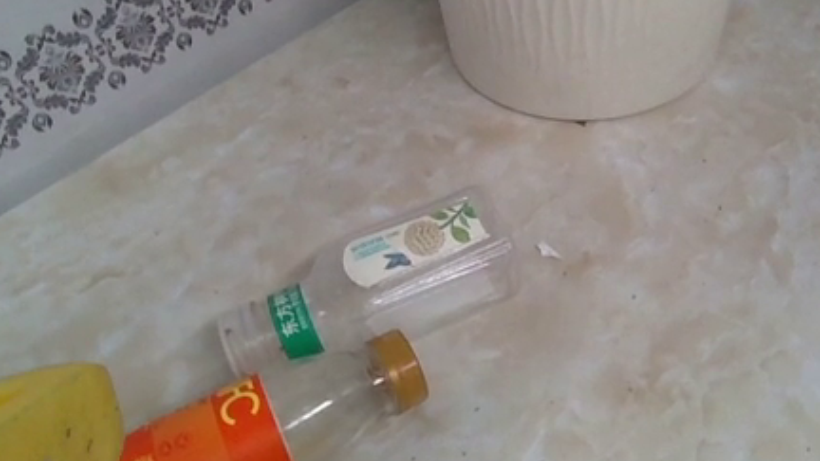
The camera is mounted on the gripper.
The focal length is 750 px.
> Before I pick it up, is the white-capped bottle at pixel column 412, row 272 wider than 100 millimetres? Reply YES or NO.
NO
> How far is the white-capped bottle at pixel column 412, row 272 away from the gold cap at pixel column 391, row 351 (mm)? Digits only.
42
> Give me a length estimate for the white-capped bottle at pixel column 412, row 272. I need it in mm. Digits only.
159
